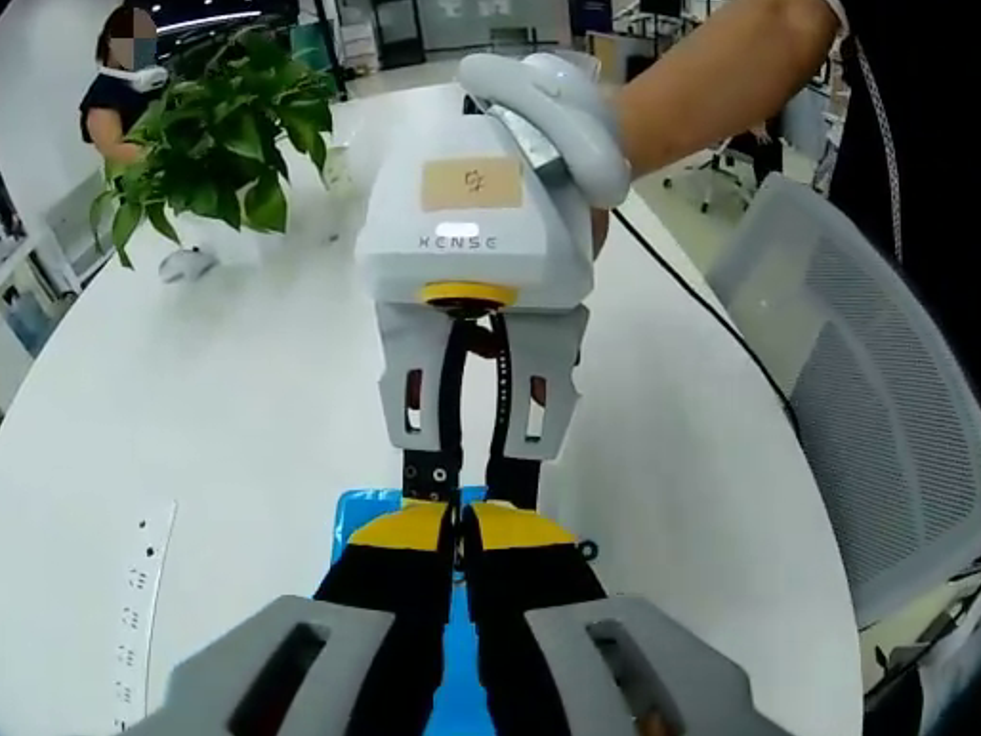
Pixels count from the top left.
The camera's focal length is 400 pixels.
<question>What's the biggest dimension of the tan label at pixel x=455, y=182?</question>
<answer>0.025 metres</answer>
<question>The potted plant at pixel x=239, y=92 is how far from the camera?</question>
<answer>0.410 metres</answer>
